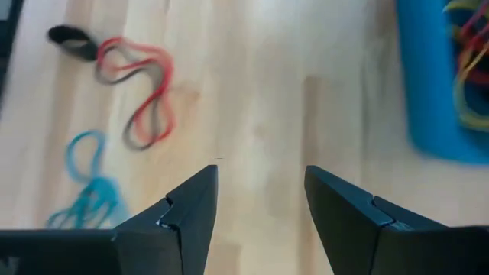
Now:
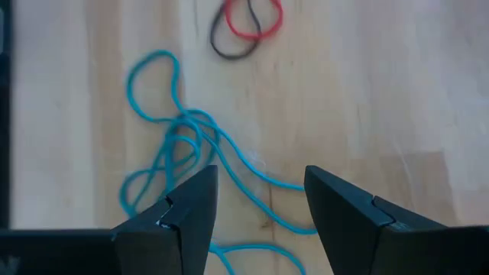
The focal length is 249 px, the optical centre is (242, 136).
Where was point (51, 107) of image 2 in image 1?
[16, 151]
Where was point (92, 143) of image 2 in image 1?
[37, 183]
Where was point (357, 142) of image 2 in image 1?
hidden
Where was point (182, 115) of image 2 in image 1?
[97, 180]
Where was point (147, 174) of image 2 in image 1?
[65, 214]
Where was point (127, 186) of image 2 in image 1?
[53, 219]
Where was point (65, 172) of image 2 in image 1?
[14, 200]
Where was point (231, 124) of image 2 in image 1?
[124, 194]
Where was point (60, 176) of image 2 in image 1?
[11, 202]
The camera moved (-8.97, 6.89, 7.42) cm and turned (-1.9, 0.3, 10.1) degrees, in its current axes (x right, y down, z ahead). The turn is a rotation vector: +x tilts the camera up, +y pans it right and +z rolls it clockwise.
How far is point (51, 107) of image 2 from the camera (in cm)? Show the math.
Same point in image 1: (16, 151)
Lens distortion: small
With the camera's turn undone = (16, 151) rotated by (1.9, -0.3, -10.1) degrees = (20, 182)
Shift in y = 182 − 107 = 75 px
Pixels from centre = 182 − 136 = 46 px
Depth = (focal length × move down − pixels from centre × move ahead) / shift = (249 × 6.89 − 46 × 7.42) / 75 = (1715.61 − 341.32) / 75 = 1374.29 / 75 = 18.3 cm
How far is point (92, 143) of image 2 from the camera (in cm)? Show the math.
Same point in image 1: (37, 183)
Lens distortion: small
With the camera's turn undone = (37, 183) rotated by (1.9, -0.3, -10.1) degrees = (47, 210)
Shift in y = 210 − 143 = 67 px
Pixels from centre = 210 − 136 = 74 px
Depth = (focal length × move down − pixels from centre × move ahead) / shift = (249 × 6.89 − 74 × 7.42) / 67 = (1715.61 − 549.08) / 67 = 1166.53 / 67 = 17.4 cm
